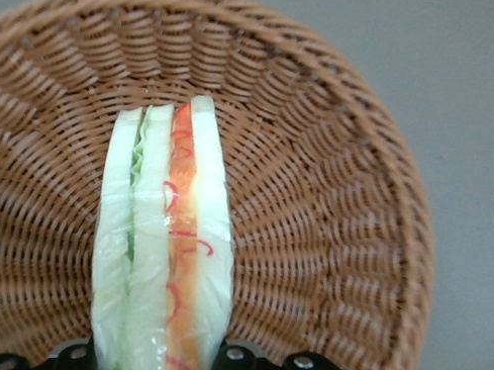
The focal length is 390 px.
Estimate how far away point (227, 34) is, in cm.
19.8
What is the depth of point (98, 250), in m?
0.139
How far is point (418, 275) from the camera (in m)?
0.205
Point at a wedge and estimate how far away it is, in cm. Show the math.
Location: (161, 263)
Opposite edges: (92, 264), (232, 264)
Size in pixels = 232 - 92 = 140 px
Physical size ≈ 4.9 cm
Distance from the camera = focal length * physical size / size in pixels = 390 * 4.9 / 140 = 13.7 cm
